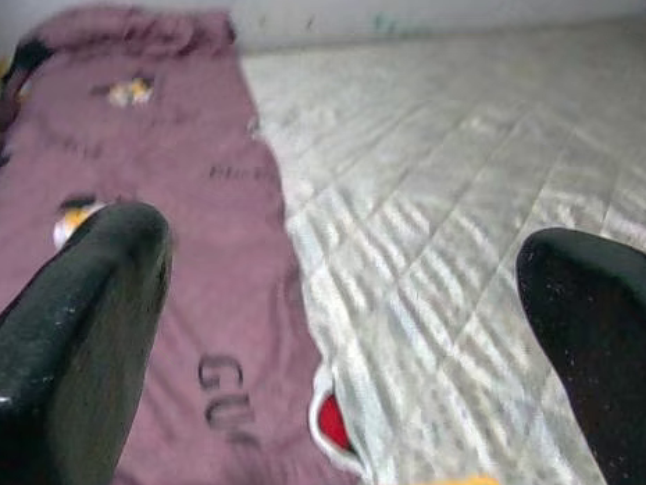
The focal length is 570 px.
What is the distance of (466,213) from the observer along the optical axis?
2.533 feet

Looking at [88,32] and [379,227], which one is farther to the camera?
[88,32]

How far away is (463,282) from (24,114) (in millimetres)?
831

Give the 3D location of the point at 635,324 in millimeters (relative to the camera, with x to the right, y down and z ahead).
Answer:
(40, 10, 73)

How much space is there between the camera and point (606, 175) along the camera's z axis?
2.793 ft

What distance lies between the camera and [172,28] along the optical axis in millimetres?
1189

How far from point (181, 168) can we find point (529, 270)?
2.559 feet

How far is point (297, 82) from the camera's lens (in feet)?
3.890

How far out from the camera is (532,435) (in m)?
0.494

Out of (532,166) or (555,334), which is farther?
(532,166)

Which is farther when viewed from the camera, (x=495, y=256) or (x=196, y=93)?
(x=196, y=93)

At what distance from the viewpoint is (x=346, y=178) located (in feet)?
2.805

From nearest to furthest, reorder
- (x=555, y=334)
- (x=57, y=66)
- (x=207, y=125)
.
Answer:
(x=555, y=334) → (x=207, y=125) → (x=57, y=66)

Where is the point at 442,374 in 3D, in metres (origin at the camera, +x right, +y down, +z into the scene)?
(0.114, 0.126, 0.550)

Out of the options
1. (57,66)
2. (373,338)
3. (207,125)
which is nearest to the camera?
(373,338)

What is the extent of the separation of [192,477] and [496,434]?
25.8 centimetres

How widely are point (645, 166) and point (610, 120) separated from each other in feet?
0.582

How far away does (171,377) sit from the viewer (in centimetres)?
51.3

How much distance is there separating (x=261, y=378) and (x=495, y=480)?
0.210 metres

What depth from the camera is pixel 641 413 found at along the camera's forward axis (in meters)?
0.073

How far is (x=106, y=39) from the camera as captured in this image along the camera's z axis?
117.2cm

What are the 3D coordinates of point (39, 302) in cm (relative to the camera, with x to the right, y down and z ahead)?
(-3.3, 0.7, 6.6)

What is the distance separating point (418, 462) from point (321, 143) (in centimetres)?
59.1
